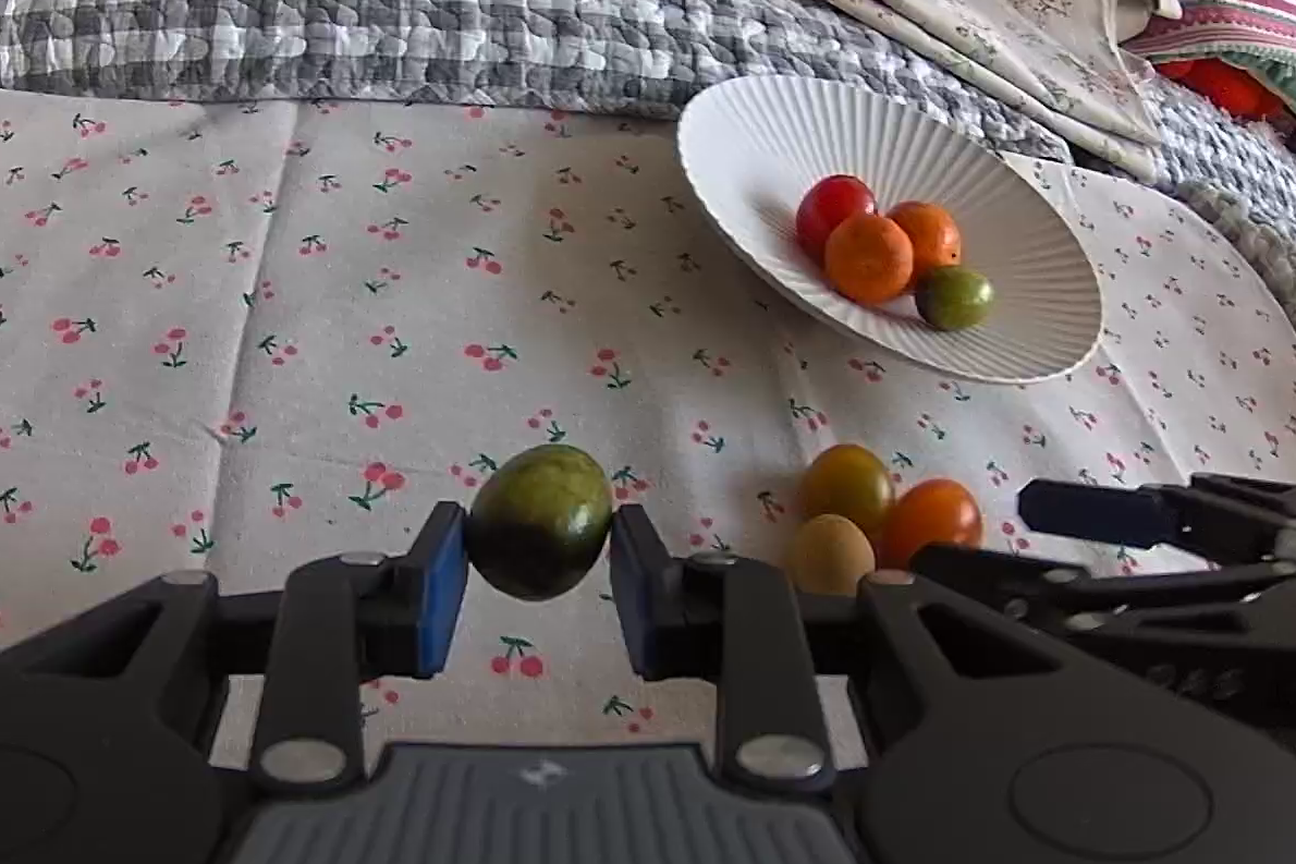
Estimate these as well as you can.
Question: If the red fruit seen at (838, 196) is going to bump into the dark green fruit seen at (541, 515) by moving sideways, it has to move which way in the picture, right or left?
Answer: left

Question: If you ran np.flipud on the photo, which side would the cherry-print cloth seen at (130, 339) appear on, right or left?
Answer: left

Question: Which of the two gets the smaller horizontal pixel coordinate, the red fruit seen at (838, 196) or the dark green fruit seen at (541, 515)?
Answer: the dark green fruit

Question: Compared with the red fruit seen at (838, 196), does the dark green fruit seen at (541, 515) have more room between it and the photo's top edge?
Answer: yes

Question: Sliding a ruler held flat across the picture from its bottom edge upward, which of the dark green fruit seen at (541, 515) or the red fruit seen at (838, 196) does the ruler reach first?
Answer: the dark green fruit

